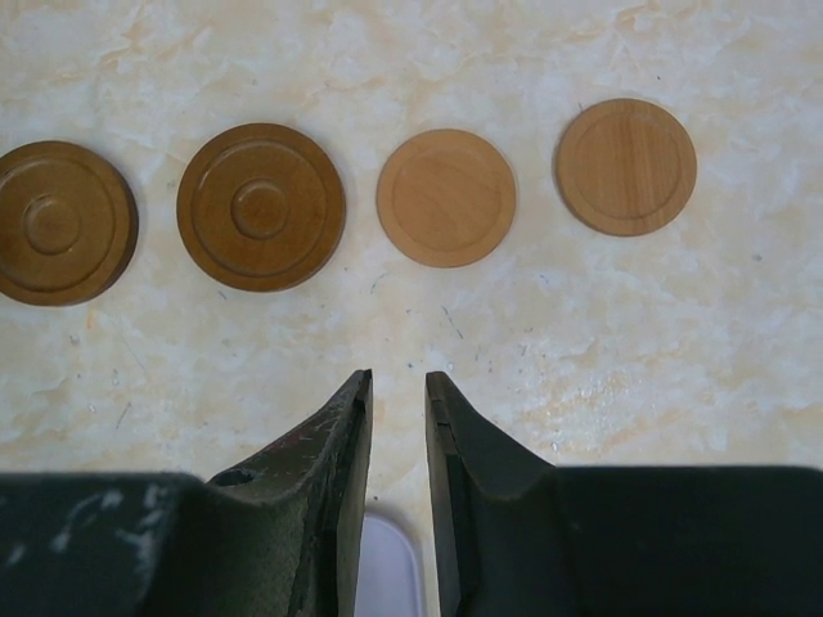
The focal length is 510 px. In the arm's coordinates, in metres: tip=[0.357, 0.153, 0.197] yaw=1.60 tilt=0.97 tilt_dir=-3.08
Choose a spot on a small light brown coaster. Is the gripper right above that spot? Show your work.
Small light brown coaster: at (446, 196)
Going straight down, the gripper lands at: (416, 369)
Offset right in the image ≈ 0.020 m
Offset up in the image ≈ 0.110 m
Image right, in the arm's axes = (cos(yaw), sin(yaw)) = (cos(1.60), sin(1.60)) = (-0.029, 1.000)
Image up, in the arm's axes = (-sin(yaw), cos(yaw)) = (-1.000, -0.029)
Move = offset right * image right + offset up * image up = 0.020 * (-0.029, 1.000) + 0.110 * (-1.000, -0.029) = (-0.111, 0.017) m
Goal = tip + move = (0.357, 0.153) + (-0.111, 0.017) = (0.246, 0.170) m
Length of the move = sqrt((-0.111)^2 + 0.017^2) = 0.112 m
Lined up (within 0.02 m)? 0.112 >= 0.02, so no
